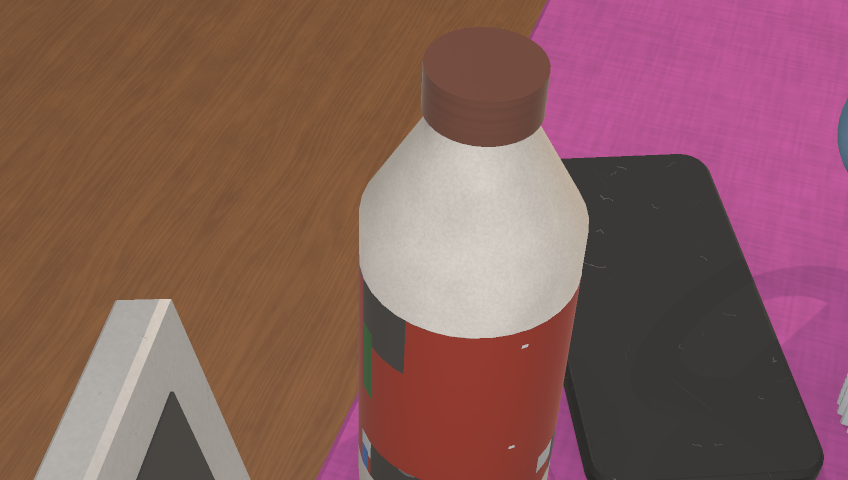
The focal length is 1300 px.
- Is the phone at pixel (675,336) located more distant from the camera compared to the bottle at pixel (468,273)?
- yes
- How far away does the spot at (474,254) sit from the point where this was shot? Tell me briefly.
- 31.3 centimetres, roughly.
- am i right that the spot at (555,275) is further from camera than the spot at (775,373)
- no
- From where the camera sits, does the spot at (527,288) lie nearer than the spot at (310,45)?
- yes
- Camera distance of the spot at (449,448)? Tell me briefly.
- Its depth is about 35.7 centimetres.
